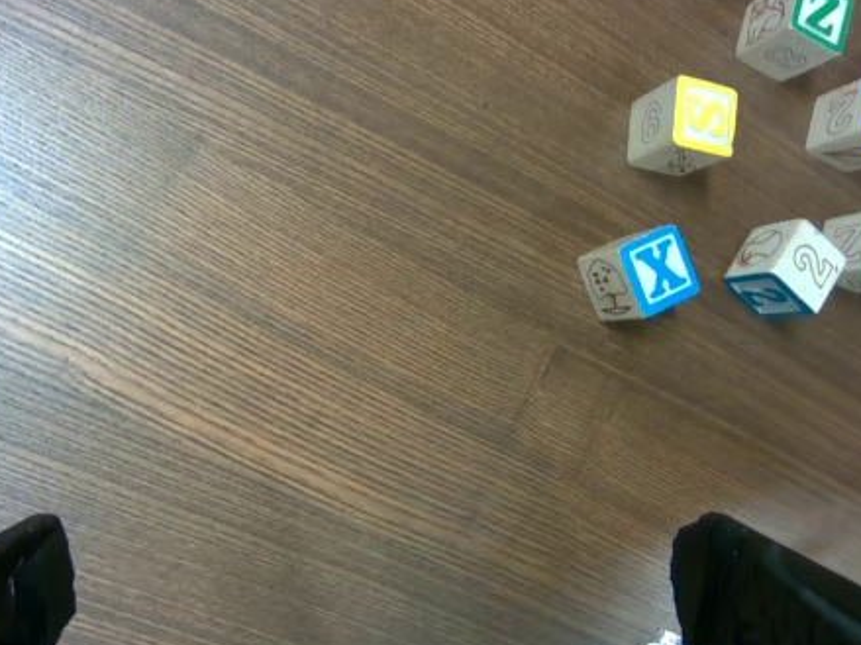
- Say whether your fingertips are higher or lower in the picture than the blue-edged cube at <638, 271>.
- In the picture, the fingertips appear lower than the blue-edged cube at <638, 271>.
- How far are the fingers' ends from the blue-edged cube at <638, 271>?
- The blue-edged cube at <638, 271> is located 18.9 cm from the end effector's fingertips.
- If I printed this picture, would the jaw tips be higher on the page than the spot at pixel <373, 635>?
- Yes.
